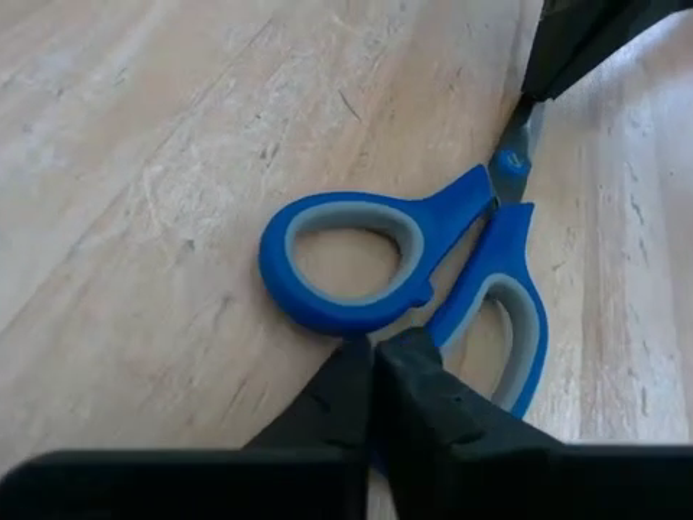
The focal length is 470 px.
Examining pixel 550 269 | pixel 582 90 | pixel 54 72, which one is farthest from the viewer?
pixel 582 90

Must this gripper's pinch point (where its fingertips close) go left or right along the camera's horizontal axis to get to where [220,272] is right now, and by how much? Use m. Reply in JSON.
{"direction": "left", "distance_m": 0.027}

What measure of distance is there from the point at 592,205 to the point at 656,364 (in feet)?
0.15

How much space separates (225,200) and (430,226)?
0.04 m

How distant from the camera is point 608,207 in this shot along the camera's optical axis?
5.36 inches

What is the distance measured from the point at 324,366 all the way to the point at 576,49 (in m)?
0.11

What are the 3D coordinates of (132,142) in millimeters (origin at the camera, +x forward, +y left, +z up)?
(84, 40, 22)

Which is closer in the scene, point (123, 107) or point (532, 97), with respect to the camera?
point (123, 107)

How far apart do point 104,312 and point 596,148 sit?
140mm

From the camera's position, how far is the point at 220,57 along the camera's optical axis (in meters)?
0.10

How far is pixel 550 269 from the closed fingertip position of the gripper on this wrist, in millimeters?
50

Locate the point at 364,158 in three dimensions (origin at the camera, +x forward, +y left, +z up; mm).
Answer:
(106, -4, 23)

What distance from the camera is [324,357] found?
0.09 metres

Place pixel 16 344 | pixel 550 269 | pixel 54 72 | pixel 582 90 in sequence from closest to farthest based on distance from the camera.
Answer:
pixel 16 344, pixel 54 72, pixel 550 269, pixel 582 90

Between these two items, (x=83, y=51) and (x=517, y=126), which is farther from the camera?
(x=517, y=126)

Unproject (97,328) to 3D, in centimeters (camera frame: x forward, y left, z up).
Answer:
(7.1, 3.9, -1.1)

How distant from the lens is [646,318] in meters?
0.13

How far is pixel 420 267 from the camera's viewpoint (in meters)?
0.10

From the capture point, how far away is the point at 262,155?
94 millimetres

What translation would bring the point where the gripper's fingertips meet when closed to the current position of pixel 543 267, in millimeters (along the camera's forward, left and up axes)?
(8, -44, 18)

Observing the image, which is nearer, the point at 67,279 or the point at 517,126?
the point at 67,279

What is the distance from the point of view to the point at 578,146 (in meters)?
0.14

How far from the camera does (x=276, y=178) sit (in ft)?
0.31

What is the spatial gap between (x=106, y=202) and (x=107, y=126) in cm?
1.5

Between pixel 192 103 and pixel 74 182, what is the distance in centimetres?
2.8

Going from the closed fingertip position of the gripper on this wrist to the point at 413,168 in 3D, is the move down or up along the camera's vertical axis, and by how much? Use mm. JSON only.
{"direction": "up", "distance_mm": 42}

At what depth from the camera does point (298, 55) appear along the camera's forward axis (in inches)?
4.28
